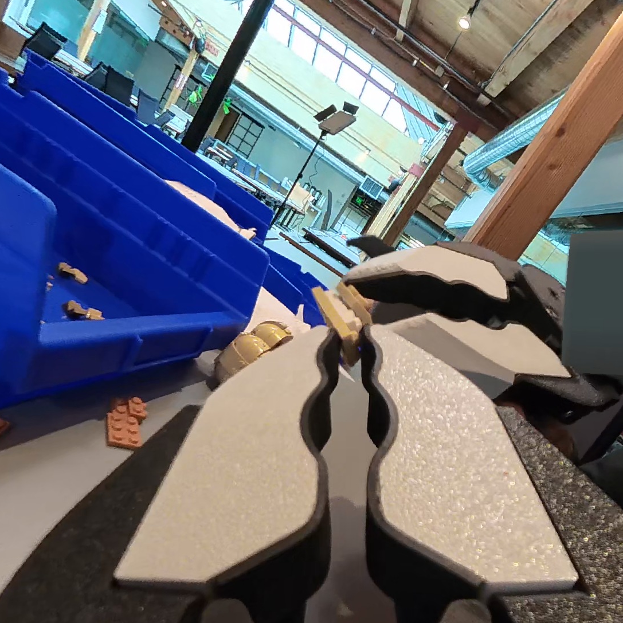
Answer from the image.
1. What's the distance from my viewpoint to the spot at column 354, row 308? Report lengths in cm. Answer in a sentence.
In camera coordinates, the spot at column 354, row 308 has a depth of 15.2 cm.
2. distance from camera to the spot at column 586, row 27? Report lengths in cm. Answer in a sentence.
In camera coordinates, the spot at column 586, row 27 has a depth of 394.3 cm.
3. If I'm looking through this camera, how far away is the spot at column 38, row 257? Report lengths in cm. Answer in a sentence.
The z-distance from the camera to the spot at column 38, row 257 is 18.1 cm.
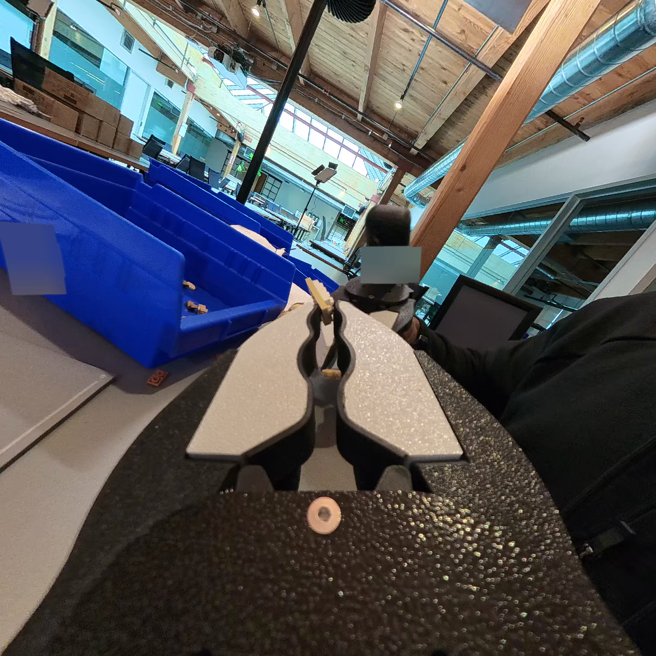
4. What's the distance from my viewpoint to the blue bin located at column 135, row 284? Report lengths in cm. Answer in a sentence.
In camera coordinates, the blue bin located at column 135, row 284 has a depth of 19.7 cm.
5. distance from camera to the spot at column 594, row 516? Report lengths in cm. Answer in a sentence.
In camera coordinates, the spot at column 594, row 516 has a depth of 19.9 cm.
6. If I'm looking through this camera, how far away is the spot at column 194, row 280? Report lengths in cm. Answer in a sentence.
The z-distance from the camera to the spot at column 194, row 280 is 40.7 cm.
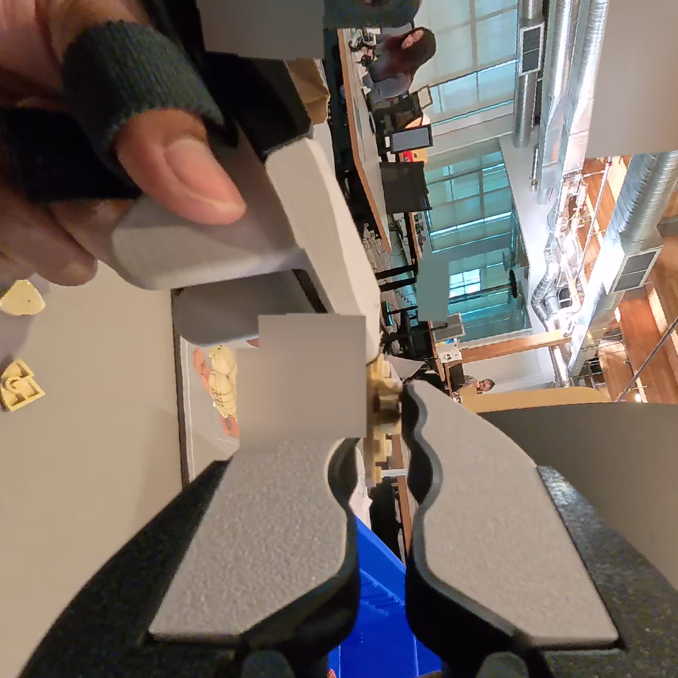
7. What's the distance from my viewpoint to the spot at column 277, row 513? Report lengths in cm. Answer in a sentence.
In camera coordinates, the spot at column 277, row 513 has a depth of 8.0 cm.
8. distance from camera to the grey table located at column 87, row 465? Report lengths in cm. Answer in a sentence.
In camera coordinates, the grey table located at column 87, row 465 has a depth of 21.2 cm.
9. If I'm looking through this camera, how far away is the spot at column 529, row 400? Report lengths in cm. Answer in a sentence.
The z-distance from the camera to the spot at column 529, row 400 is 62.3 cm.
